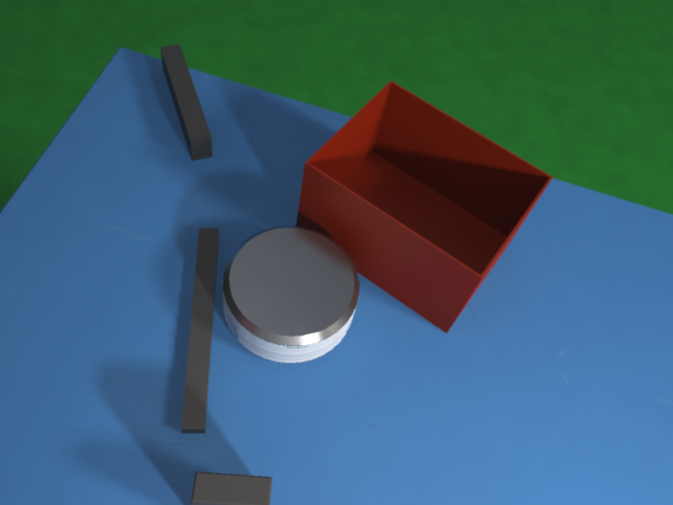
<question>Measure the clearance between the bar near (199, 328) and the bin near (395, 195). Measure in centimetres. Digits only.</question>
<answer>5.4</answer>
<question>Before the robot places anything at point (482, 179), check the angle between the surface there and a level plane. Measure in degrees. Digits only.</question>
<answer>90</answer>
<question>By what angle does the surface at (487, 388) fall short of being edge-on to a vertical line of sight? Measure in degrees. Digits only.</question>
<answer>90</answer>
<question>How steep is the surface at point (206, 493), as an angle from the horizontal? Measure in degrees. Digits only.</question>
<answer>0</answer>
